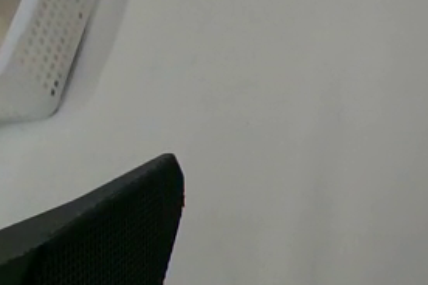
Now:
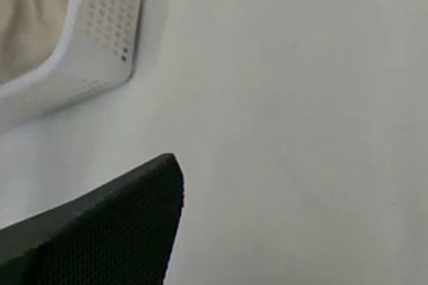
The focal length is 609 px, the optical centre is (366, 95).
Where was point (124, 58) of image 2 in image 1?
[53, 92]
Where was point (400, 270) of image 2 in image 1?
out of view
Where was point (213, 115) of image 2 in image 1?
hidden
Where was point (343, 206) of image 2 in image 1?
out of view
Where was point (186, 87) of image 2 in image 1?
[118, 138]
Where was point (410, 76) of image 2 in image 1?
[365, 183]
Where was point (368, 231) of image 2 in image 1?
out of view
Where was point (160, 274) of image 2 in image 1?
on the gripper
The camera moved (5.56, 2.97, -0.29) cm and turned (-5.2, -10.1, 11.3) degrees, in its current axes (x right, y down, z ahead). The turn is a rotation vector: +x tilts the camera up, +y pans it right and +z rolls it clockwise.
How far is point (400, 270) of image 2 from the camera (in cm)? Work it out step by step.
Match in image 1: out of view, so can't triangulate
Depth by eye ~ 40.7 cm
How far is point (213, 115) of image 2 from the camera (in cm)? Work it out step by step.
Match in image 1: hidden, so can't triangulate
Depth by eye ~ 55.9 cm
